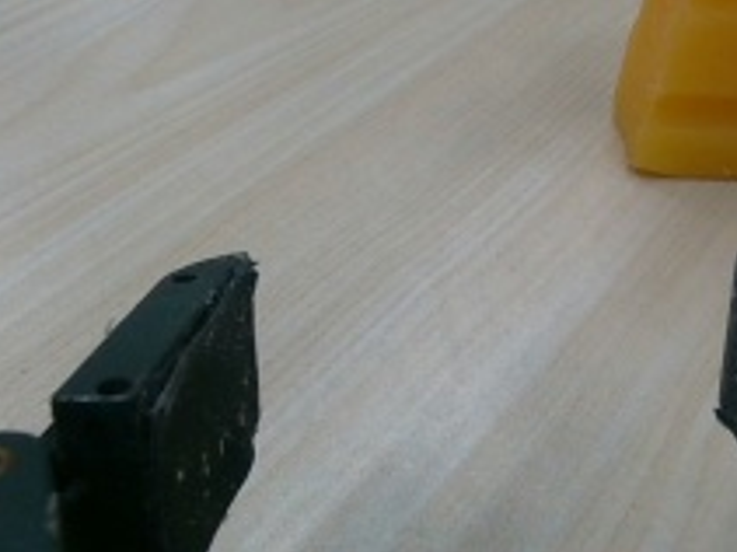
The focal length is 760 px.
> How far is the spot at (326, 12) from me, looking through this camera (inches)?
Approximately 9.5 in.
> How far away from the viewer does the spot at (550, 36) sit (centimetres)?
The camera is 23.4 cm from the spot at (550, 36).
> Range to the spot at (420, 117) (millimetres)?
205 mm from the camera.
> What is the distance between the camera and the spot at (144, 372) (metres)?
Close to 0.071 m.
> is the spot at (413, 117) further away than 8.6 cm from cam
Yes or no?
yes
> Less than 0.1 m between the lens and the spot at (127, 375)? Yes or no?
yes
